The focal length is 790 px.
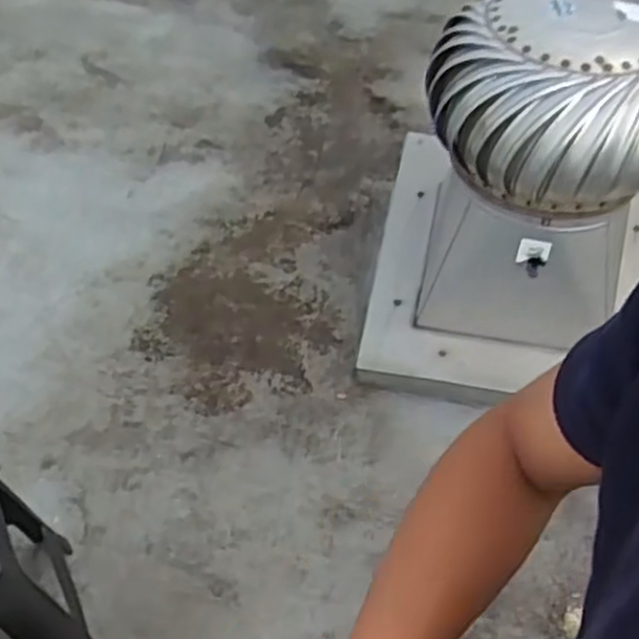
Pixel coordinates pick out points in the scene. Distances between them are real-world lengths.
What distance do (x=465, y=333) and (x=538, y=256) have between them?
0.277 metres

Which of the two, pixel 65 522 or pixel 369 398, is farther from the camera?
pixel 369 398

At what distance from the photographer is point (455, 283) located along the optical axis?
5.954 ft

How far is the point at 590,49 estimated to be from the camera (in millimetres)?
1511

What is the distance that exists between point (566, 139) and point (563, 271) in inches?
14.30

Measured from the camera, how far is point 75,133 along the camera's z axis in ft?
8.300

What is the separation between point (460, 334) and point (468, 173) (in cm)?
41.1

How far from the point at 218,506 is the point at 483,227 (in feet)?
2.757

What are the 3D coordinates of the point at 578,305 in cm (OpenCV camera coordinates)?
(61.3, -3.3, 182.9)

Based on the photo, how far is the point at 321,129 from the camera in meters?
2.733

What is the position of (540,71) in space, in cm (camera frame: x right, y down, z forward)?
(41.6, -46.2, 149.0)

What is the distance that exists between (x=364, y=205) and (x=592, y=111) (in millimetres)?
1015

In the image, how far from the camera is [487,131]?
154.6cm

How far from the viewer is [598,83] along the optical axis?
1471 millimetres

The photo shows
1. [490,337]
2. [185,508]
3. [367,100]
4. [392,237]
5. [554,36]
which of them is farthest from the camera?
[367,100]

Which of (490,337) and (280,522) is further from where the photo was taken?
(490,337)

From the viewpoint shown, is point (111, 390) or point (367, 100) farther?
point (367, 100)

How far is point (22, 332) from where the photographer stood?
2027mm

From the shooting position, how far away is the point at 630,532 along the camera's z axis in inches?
12.80

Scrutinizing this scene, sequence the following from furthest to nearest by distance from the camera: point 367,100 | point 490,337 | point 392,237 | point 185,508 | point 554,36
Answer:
point 367,100 > point 392,237 > point 490,337 > point 185,508 > point 554,36

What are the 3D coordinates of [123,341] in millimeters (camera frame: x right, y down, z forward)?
(-487, 58, 2017)

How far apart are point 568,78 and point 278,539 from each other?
1.091 m

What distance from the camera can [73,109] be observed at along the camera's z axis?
2591mm
